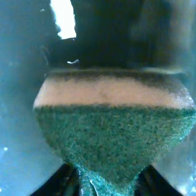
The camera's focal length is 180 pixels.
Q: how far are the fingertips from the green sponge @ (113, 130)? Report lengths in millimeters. 40 mm
